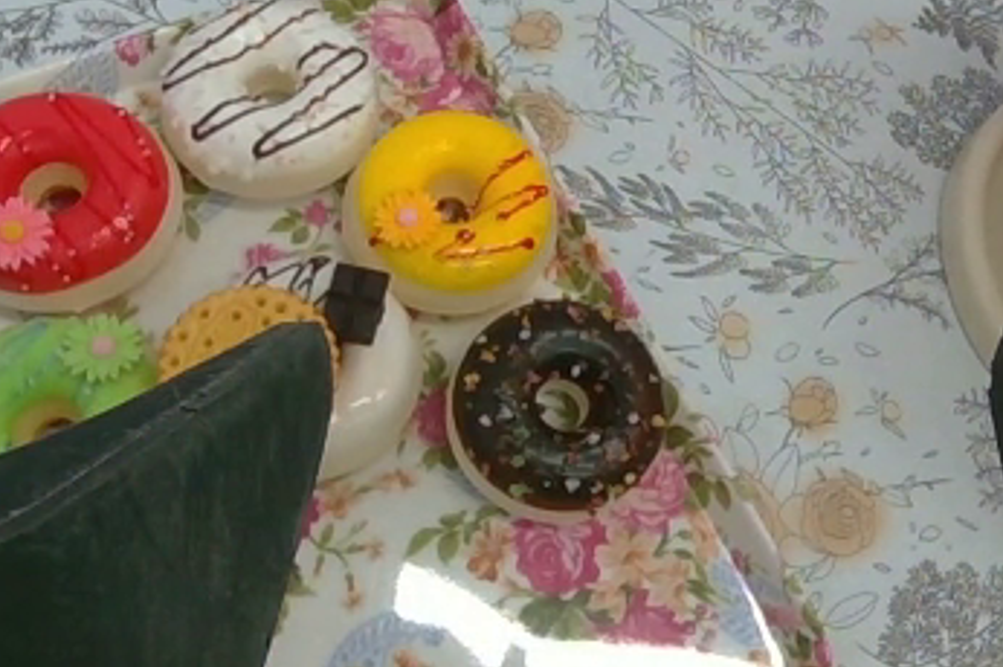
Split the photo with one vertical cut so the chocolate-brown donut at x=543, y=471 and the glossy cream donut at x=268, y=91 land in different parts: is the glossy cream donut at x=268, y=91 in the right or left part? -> left
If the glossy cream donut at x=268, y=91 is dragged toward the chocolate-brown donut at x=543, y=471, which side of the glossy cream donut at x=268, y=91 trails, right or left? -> left
